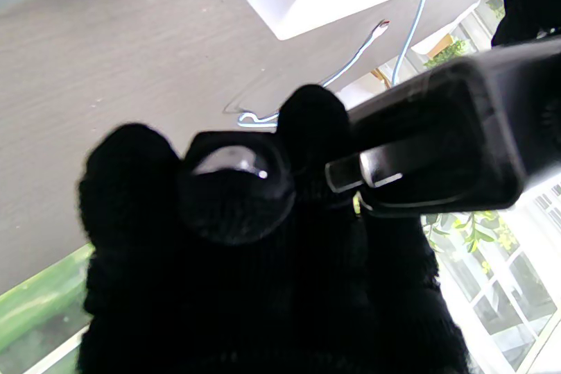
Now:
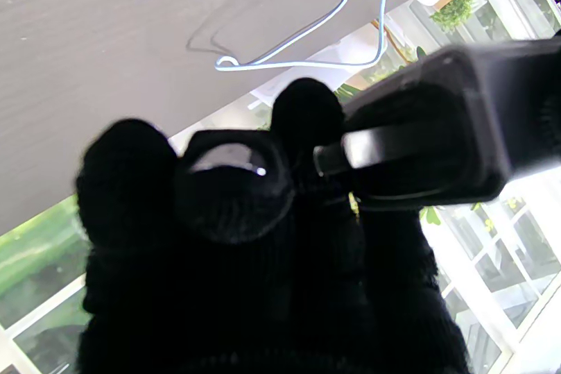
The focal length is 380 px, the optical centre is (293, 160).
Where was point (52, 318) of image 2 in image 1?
[57, 370]
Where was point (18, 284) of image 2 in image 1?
[24, 335]
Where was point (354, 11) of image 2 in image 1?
[359, 65]
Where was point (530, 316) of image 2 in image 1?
[528, 357]
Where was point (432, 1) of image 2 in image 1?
[426, 49]
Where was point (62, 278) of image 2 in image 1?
[69, 328]
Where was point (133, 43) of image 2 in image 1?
[174, 119]
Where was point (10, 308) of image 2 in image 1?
[14, 360]
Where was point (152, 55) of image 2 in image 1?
[186, 126]
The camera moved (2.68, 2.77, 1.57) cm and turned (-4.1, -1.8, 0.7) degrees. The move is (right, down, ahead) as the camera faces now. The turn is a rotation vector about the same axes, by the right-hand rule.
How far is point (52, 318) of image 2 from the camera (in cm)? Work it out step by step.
Same point in image 1: (57, 370)
Lens distortion: small
With the camera's turn undone = (57, 370) rotated by (4.1, 1.8, -0.7) degrees = (83, 335)
Parallax in x = 83 − 52 = 31 px
Pixels from centre = 83 − 293 = -210 px
Depth = (focal length × move right − pixels from centre × move ahead) / parallax = (380 × 2.68 − (-210) × 1.57) / 31 = (1018.4 − (-329.7)) / 31 = 1348.1 / 31 = 43.5 cm
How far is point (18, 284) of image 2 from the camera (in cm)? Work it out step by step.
Same point in image 1: (24, 335)
Lens distortion: small
With the camera's turn undone = (24, 335) rotated by (4.1, 1.8, -0.7) degrees = (51, 303)
Parallax in x = 51 − 18 = 33 px
Pixels from centre = 51 − 293 = -242 px
Depth = (focal length × move right − pixels from centre × move ahead) / parallax = (380 × 2.68 − (-242) × 1.57) / 33 = (1018.4 − (-379.94)) / 33 = 1398.34 / 33 = 42.4 cm
